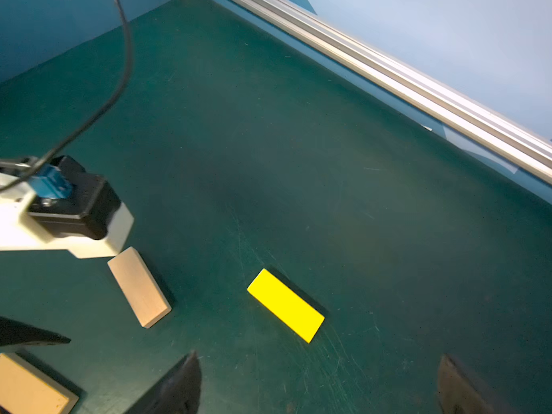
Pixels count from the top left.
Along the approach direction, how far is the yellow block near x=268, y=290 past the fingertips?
0.191 metres
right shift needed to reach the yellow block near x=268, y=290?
No
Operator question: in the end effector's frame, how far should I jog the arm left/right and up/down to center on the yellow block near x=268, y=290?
Left: 0.056 metres, down: 0.118 metres
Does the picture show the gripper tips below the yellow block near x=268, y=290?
Yes
